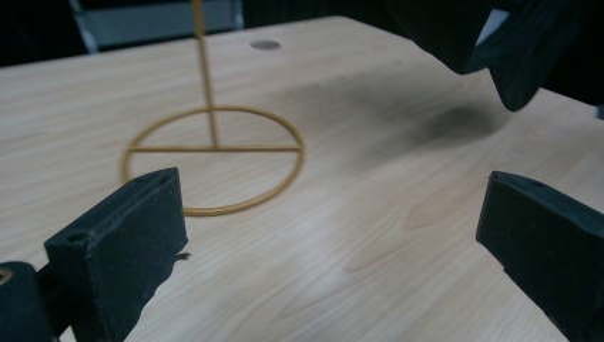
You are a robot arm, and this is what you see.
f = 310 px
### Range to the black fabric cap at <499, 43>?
22.5 cm

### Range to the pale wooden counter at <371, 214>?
23.5 cm

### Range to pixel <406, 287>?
18.9 cm

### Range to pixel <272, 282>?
18.8 cm

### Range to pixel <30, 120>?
31.3 cm

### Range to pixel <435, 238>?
21.9 cm

